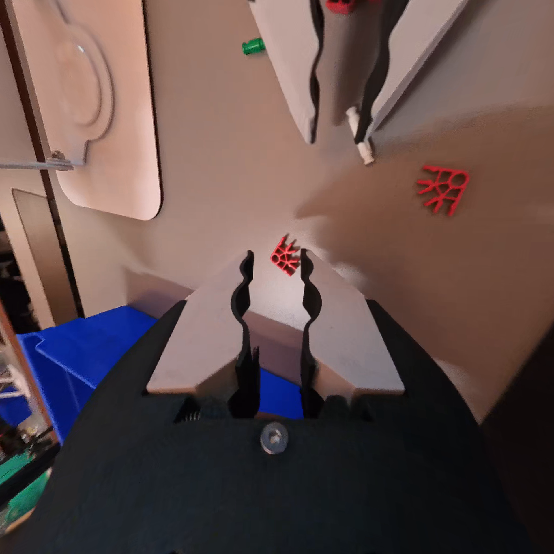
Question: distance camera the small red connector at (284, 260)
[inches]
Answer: Roughly 7.5 inches

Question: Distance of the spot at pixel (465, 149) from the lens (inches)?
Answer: Roughly 5.0 inches

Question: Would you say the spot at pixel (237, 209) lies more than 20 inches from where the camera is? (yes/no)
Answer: No

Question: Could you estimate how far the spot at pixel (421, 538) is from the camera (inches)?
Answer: Roughly 1.5 inches

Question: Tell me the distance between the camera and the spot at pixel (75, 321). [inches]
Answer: Roughly 10.3 inches

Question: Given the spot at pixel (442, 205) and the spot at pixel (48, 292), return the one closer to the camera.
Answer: The spot at pixel (442, 205)

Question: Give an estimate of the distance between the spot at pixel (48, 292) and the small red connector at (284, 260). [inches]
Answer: Roughly 18.1 inches

